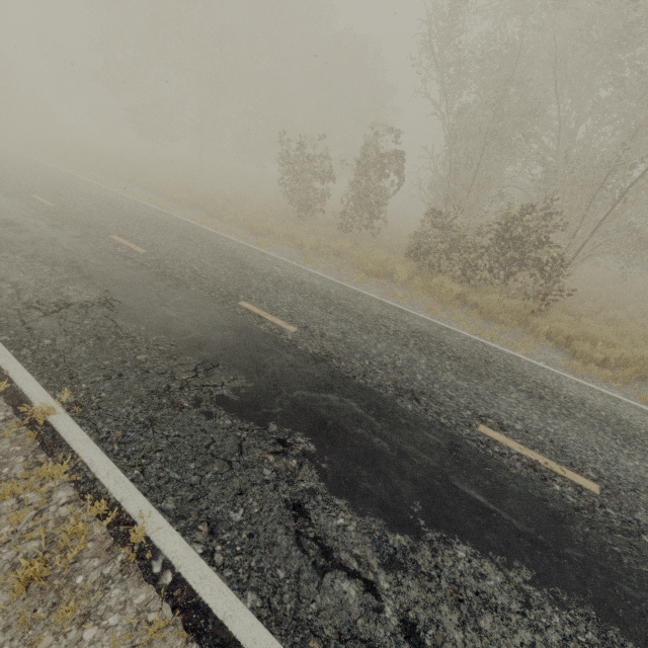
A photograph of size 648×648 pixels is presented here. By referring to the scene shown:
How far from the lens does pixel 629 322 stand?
1180 centimetres

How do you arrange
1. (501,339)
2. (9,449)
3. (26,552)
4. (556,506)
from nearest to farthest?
(26,552), (9,449), (556,506), (501,339)

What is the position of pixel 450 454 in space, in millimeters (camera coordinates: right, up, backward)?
(1631, -1683, -4191)

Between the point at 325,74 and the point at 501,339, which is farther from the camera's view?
the point at 325,74

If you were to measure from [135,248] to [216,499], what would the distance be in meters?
7.51

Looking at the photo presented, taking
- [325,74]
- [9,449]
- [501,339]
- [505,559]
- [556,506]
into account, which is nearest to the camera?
[505,559]

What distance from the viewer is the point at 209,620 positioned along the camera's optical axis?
2.44 m

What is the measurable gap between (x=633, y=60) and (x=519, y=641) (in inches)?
771

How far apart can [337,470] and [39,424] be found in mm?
3343

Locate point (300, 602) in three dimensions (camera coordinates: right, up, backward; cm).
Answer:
(-19, -223, -259)

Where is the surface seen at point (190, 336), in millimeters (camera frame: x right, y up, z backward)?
(-2234, -212, -5438)

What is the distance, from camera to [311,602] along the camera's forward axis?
8.53 ft

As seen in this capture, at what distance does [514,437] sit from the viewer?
471cm

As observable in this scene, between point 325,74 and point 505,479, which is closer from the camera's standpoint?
point 505,479

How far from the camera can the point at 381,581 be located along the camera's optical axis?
9.20 ft

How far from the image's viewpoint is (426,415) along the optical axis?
4.77 meters

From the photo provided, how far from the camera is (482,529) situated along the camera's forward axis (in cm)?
337

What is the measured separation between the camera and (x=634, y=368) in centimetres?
747

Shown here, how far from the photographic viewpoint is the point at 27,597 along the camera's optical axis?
2441 millimetres

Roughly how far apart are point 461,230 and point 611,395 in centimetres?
720

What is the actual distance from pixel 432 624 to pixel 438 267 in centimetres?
1129

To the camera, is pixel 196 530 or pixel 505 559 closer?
pixel 196 530

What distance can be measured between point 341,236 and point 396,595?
43.4ft
